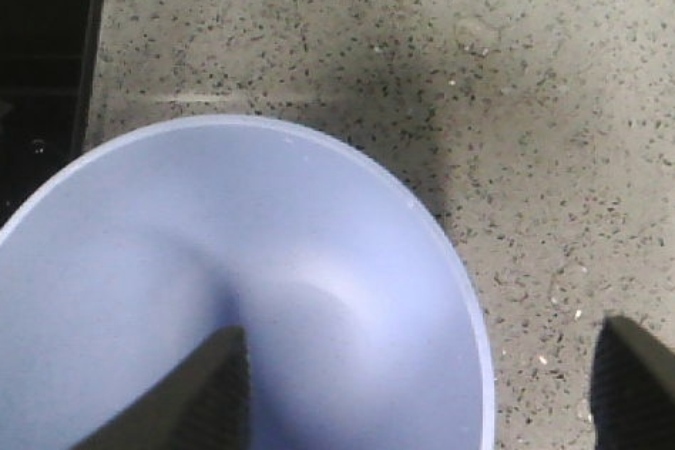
* **L/R offset to the light blue bowl at 201,224:** 69 millimetres left
* **TCP to the light blue bowl at 201,224 along tool axis:** 101 millimetres
